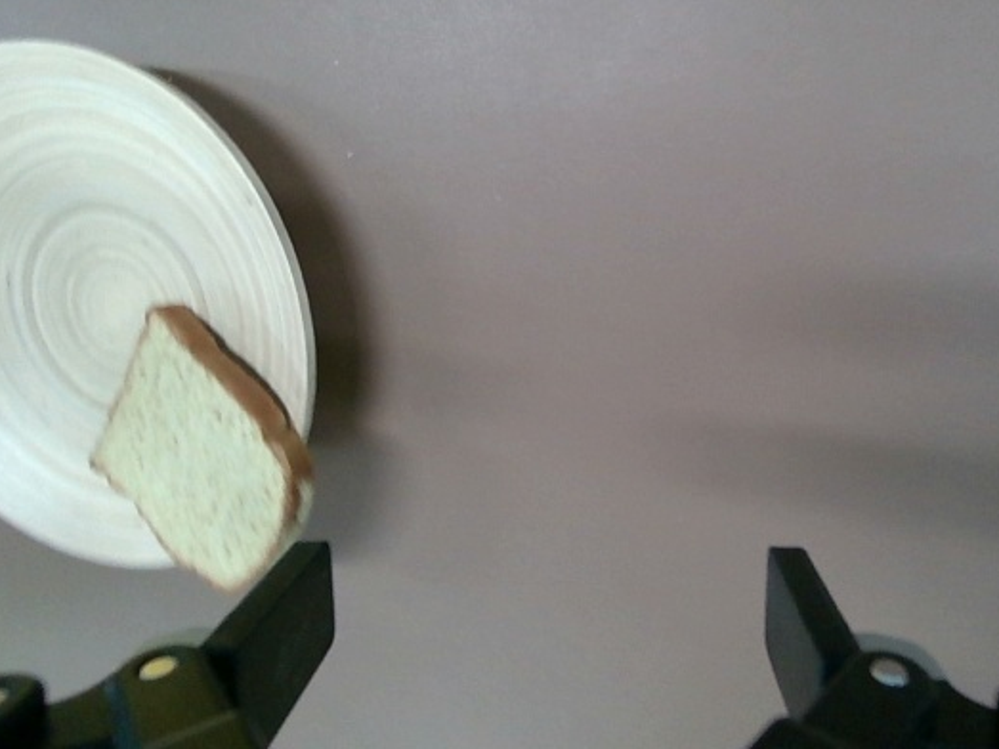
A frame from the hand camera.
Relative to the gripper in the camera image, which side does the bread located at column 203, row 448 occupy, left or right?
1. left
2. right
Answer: 1.
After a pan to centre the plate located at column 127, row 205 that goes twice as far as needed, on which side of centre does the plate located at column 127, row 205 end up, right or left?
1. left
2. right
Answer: 2.
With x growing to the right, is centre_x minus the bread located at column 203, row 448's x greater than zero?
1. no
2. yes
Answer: 2.
